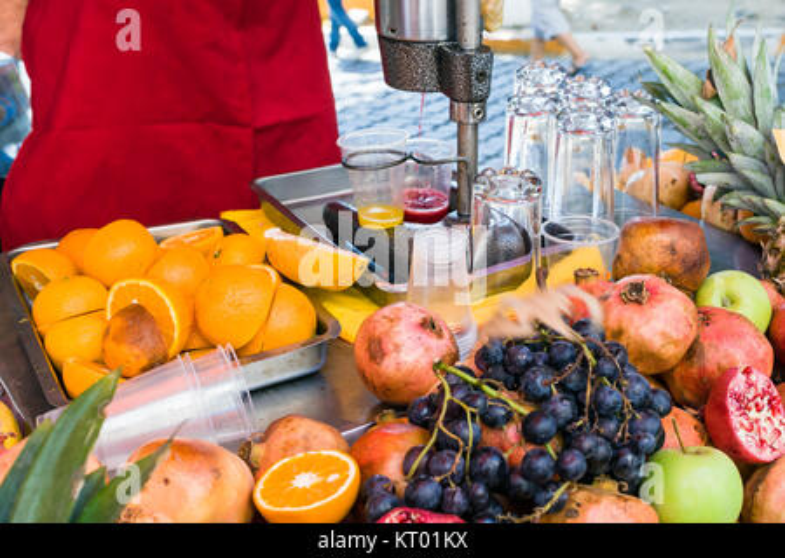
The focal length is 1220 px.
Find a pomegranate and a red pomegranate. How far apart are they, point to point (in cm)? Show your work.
Pomegranate: pixel (602, 508), depth ≈ 78.1 cm
Red pomegranate: pixel (717, 354), depth ≈ 95.4 cm
Gap in the image plane ≈ 14.8 cm
Depth gap = 95.4 - 78.1 = 17.3 cm
Distance = √(gap in the image plane² + depth gap²) = √(14.8² + 17.3²) = 22.8 cm
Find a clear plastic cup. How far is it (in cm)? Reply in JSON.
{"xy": [177, 407], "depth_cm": 92.1}
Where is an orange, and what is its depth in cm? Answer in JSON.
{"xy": [307, 489], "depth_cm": 81.8}
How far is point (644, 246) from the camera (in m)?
1.144
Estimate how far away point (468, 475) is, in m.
0.804
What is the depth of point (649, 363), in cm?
94.5
